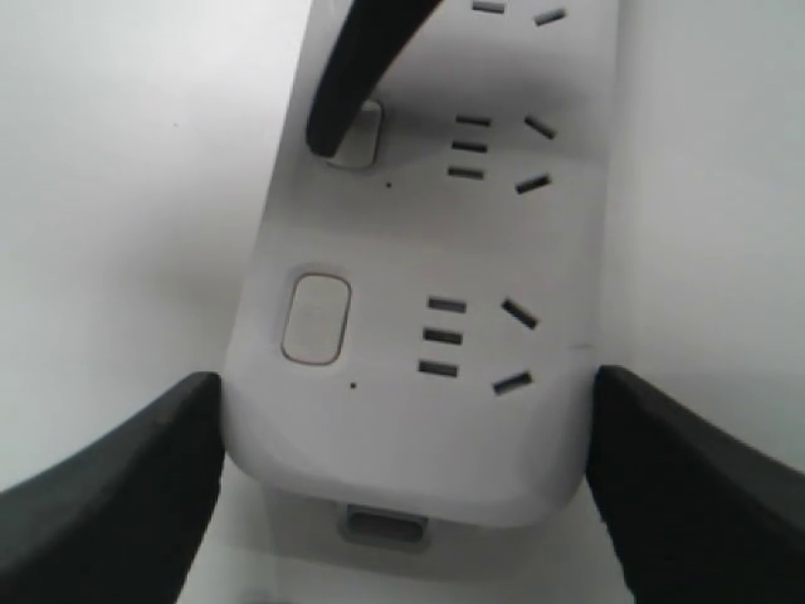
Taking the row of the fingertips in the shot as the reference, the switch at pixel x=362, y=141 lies above it.
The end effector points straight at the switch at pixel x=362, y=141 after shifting 10 millimetres to the left and 52 millimetres up.
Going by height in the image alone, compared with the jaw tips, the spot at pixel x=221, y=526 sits lower.
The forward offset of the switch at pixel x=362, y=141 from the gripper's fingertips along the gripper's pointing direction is 32 millimetres.
